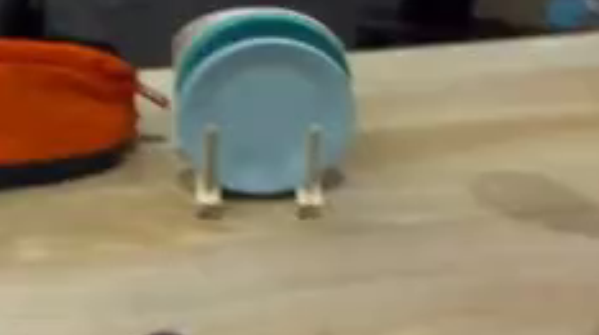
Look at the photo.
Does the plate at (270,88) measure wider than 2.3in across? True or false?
True

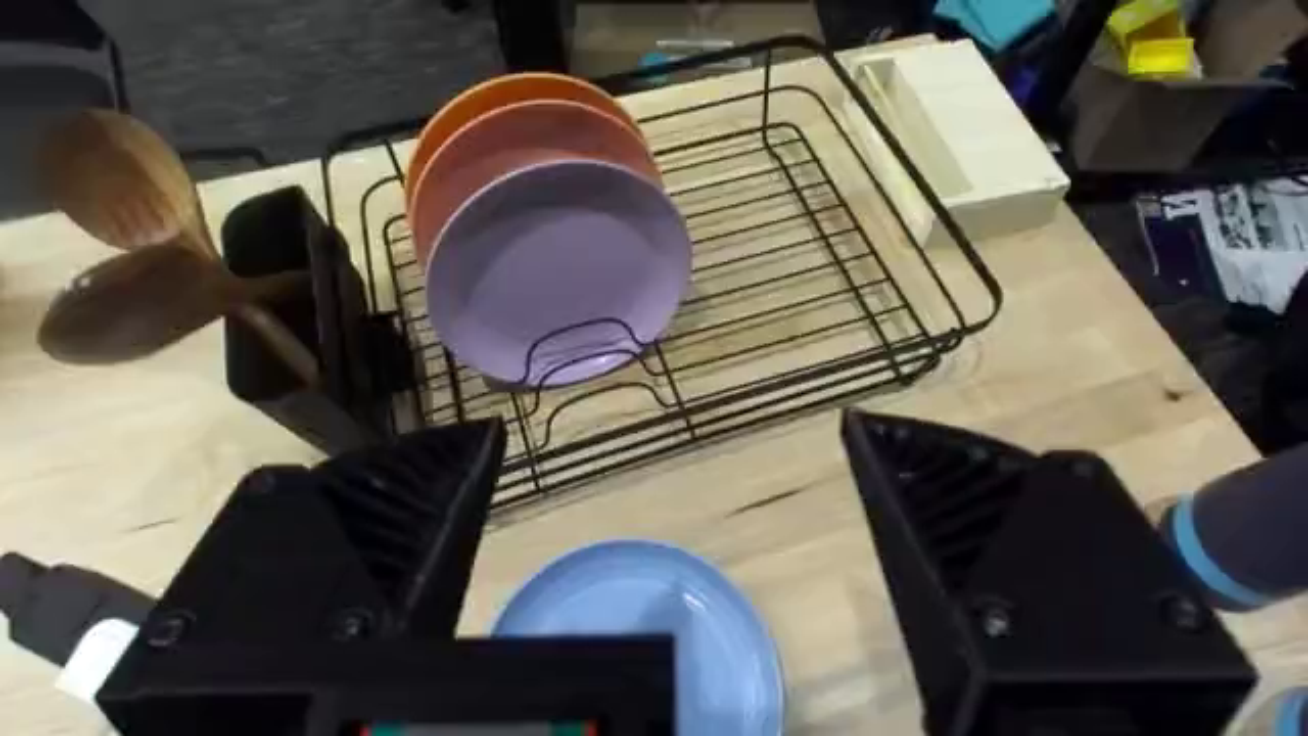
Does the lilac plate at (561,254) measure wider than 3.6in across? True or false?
True

